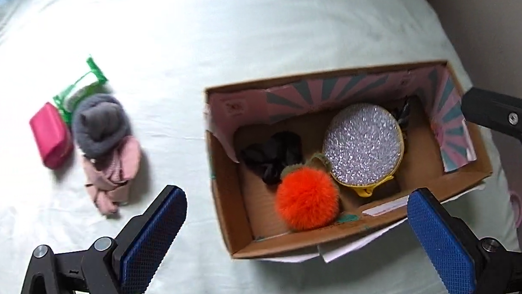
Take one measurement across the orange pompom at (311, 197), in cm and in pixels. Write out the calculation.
Real span ≈ 6.8 cm
Edge pixels: (275, 199), (339, 197)
Span in pixels = sqrt((339 - 275)^2 + (199 - 197)^2) = 64 px
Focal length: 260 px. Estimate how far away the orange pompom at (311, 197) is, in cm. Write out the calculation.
Distance = focal length * real span / span in pixels = 260 * 6.8 / 64 = 27.6 cm
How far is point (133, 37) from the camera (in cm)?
38.8
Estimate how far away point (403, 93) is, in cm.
36.4
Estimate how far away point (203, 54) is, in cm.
38.8
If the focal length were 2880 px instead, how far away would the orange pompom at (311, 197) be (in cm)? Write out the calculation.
Distance = focal length * real span / span in pixels = 2880 * 6.8 / 64 = 306.0 cm
